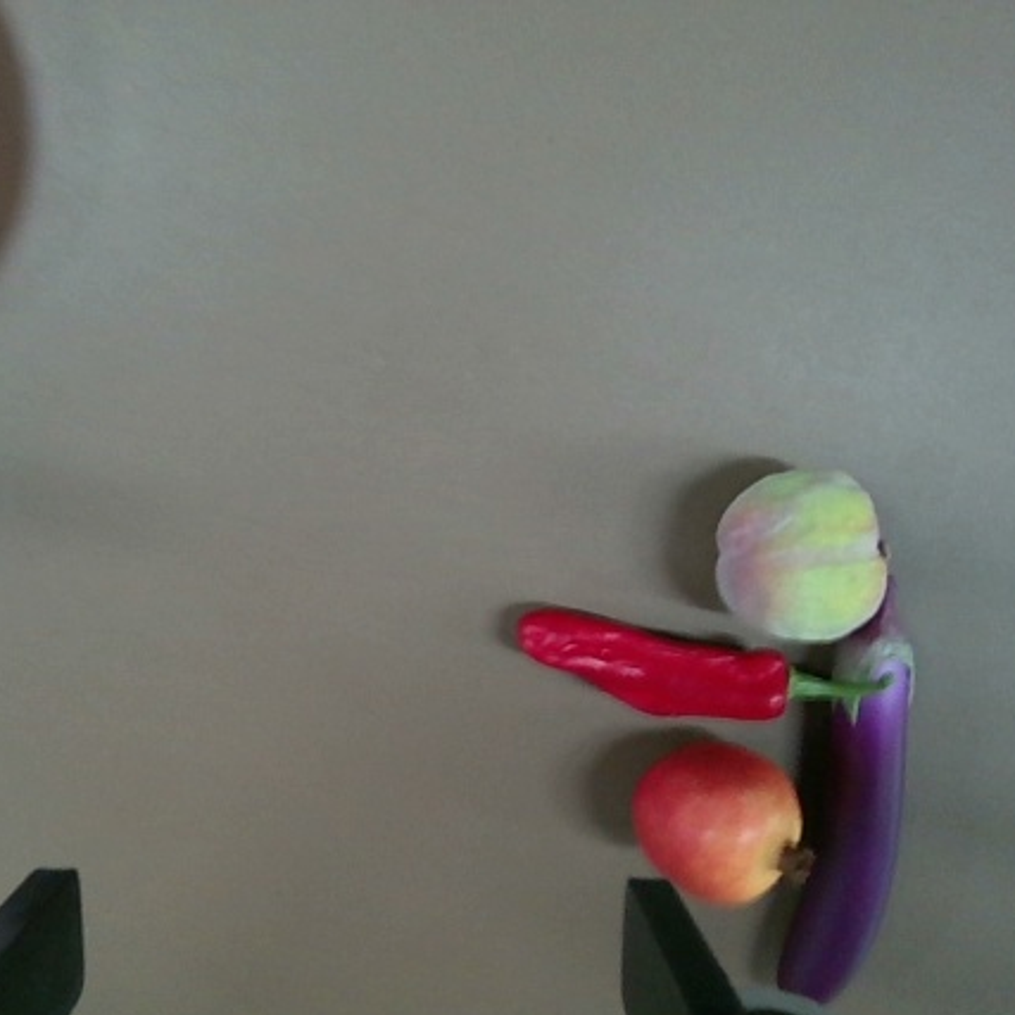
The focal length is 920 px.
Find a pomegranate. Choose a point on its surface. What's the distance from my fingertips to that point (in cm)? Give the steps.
Where the fingertips would meet: at (353, 929), depth ≈ 16.4 cm
Pomegranate: at (721, 823), depth ≈ 42.8 cm
Ahead = object depth − fingertip depth = 42.8 − 16.4 = 26.4 cm
Right of the fingertips ≈ 15.5 cm
Down from the fingertips ≈ 5.1 cm
Straight-line distance = √(ahead² + right² + down²) = √(26.4² + 15.5² + 5.1²) = 31.0 cm
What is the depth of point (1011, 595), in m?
0.467
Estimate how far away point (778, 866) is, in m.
0.427
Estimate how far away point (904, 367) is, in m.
0.434
